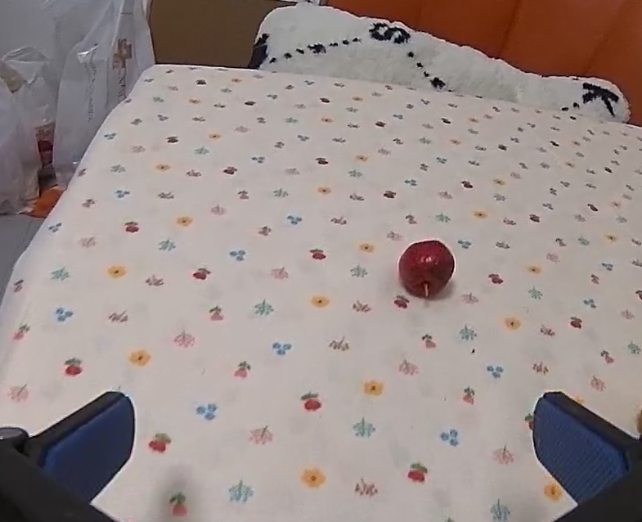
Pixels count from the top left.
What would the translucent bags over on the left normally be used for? Carrying or storing things
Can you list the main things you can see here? A round red object, a patterned sheet, a fluffy white item, plastic bags and two gripper fingers
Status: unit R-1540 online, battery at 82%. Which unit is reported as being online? R-1540
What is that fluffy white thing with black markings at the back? It looks like a plush pillow or folded fuzzy blanket, white with black markings.
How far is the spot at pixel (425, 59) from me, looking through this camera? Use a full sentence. The spot at pixel (425, 59) appears at a camera distance of 70.5 centimeters.
